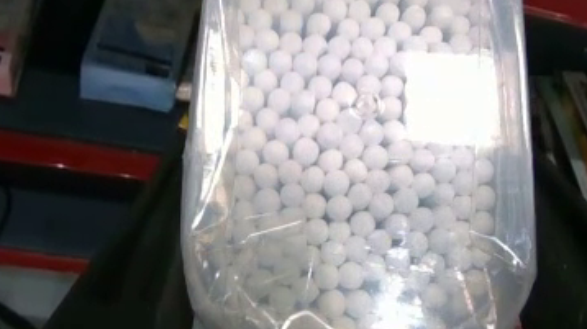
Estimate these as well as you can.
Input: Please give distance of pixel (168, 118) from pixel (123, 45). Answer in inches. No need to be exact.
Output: About 4in.
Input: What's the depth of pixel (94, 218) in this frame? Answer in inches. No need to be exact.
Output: The depth is 39in.
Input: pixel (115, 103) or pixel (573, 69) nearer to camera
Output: The closer one is pixel (115, 103).
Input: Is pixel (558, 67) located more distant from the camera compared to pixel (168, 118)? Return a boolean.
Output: True
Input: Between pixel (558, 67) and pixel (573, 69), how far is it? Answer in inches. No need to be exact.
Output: roughly 1in
